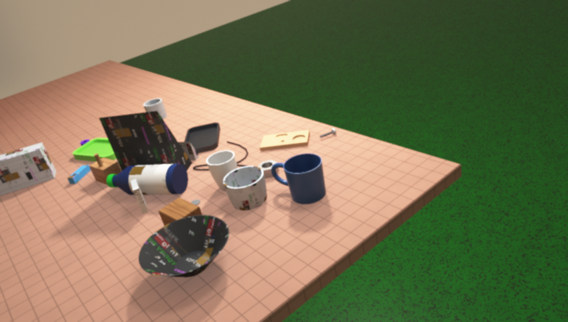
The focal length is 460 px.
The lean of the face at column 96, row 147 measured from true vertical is 90 deg.
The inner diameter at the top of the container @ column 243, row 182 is 7.3 cm.
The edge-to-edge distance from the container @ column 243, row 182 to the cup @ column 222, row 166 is 1.4 cm.
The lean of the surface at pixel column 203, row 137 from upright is 90 deg.
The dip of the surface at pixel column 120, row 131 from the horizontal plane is 90 deg.
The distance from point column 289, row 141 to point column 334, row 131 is 10.8 cm.
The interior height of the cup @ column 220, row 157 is 6.3 cm.
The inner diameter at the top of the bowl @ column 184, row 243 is 14.6 cm.
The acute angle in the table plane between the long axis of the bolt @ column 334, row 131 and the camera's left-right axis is 23 deg.
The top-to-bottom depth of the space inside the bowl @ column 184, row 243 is 4.3 cm.
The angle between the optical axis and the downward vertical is 62 deg.
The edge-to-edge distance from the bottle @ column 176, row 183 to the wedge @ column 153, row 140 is 1.2 cm.
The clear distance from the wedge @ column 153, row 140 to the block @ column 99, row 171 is 2.4 cm.
